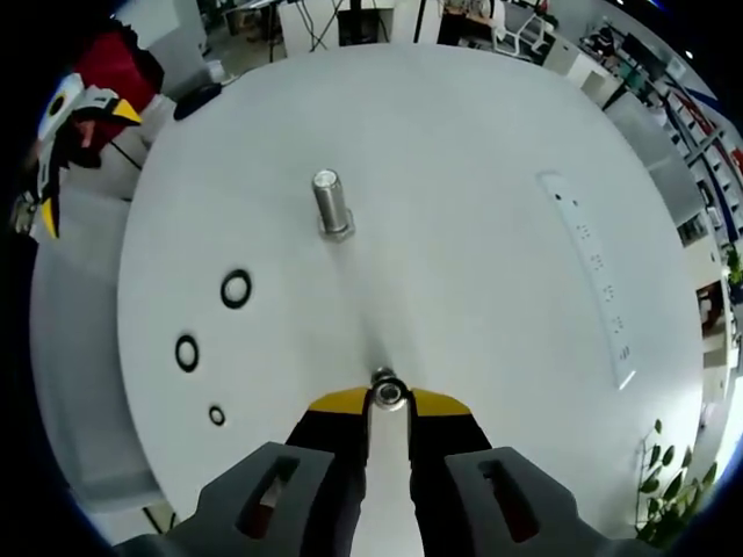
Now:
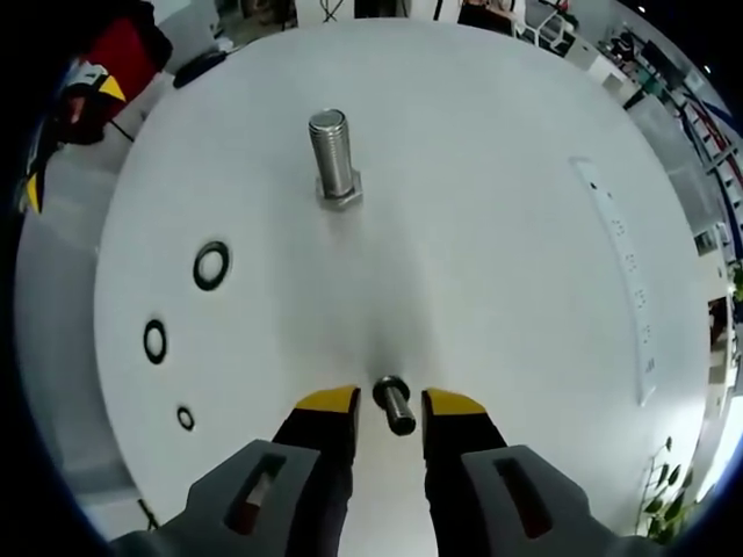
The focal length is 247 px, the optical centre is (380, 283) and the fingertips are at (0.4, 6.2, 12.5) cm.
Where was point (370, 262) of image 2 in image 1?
[364, 283]
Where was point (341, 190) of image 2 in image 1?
[339, 227]
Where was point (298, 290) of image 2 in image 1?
[309, 307]
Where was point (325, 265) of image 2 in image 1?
[329, 286]
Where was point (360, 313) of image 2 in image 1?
[358, 326]
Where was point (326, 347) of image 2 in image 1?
[334, 354]
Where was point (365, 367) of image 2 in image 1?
[365, 371]
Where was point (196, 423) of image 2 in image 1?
[227, 419]
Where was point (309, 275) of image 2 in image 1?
[317, 295]
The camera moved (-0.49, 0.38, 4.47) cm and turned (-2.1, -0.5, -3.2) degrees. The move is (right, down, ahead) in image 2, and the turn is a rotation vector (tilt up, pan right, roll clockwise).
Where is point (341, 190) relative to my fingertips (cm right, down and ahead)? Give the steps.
Match in image 1: (339, 227)
Lens distortion: too large to triangulate
Estimated depth ~ 14.0 cm
Right of the camera ~ -2.3 cm
Down from the camera ~ -5.6 cm
From the fingertips = (right, down, depth) - fingertips = (-2.3, -5.6, 14.0) - (0.4, 6.2, 12.5) = (-2.7, -11.8, 1.5) cm
Between the fingers? no
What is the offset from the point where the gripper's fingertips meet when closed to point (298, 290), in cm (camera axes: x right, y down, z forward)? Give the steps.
Match in image 1: (309, 307)
Lens distortion: small
Corrected for the turn = (309, 307) rotated by (2.1, 0.5, 3.2) degrees = (311, 294)
Disparity in x = 311 - 298 = 13 px
Pixels from centre = 311 - 380 = -69 px
Depth = (focal length * move right - pixels from centre * move ahead) / disparity = (247 * (-0.49) - (-69) * 4.47) / 13 = (-121.03 - (-308.43)) / 13 = 187.4 / 13 = 14.4 cm
Right of the camera = (x - centre x) * depth / focal length = (298 - 380) * 14.4 / 247 = -4.8 cm
Down from the camera = (y - centre y) * depth / focal length = (290 - 283) * 14.4 / 247 = 0.4 cm
From the fingertips = (right, down, depth) - fingertips = (-4.8, 0.4, 14.4) - (0.4, 6.2, 12.5) = (-5.2, -5.8, 1.9) cm
Between the fingers? no
